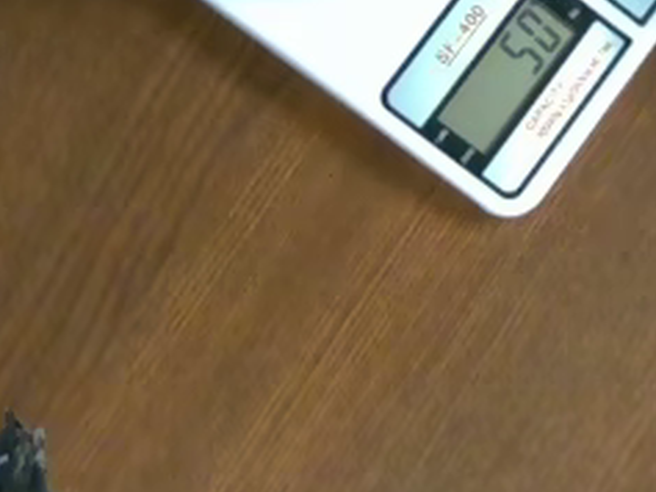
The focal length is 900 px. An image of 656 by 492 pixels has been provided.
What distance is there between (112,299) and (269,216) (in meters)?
0.06

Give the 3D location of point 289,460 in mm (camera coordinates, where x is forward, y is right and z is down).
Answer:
(312, -11, 71)

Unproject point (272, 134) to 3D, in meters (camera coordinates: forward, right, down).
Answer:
(0.315, -0.018, -0.039)

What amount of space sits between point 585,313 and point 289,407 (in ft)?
0.34

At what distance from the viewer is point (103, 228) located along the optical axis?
322 mm

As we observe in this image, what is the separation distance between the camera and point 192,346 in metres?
0.32

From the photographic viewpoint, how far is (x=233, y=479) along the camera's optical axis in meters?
0.31

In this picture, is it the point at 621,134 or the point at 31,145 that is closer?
the point at 621,134

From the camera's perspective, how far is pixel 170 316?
318 millimetres

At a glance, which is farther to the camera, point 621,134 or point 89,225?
point 89,225

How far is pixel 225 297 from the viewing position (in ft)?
1.04

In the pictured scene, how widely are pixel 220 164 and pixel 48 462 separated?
0.372 feet

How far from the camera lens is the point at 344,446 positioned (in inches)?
12.17

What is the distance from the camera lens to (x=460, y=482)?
0.30 metres

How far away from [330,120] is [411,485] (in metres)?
0.13

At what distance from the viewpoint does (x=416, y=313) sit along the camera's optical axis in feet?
1.01

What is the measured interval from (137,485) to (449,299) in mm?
120

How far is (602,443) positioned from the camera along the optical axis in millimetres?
297

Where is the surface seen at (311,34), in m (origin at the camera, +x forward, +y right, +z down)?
(0.289, -0.005, -0.068)

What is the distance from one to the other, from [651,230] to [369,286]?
98 mm

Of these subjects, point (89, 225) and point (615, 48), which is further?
point (89, 225)
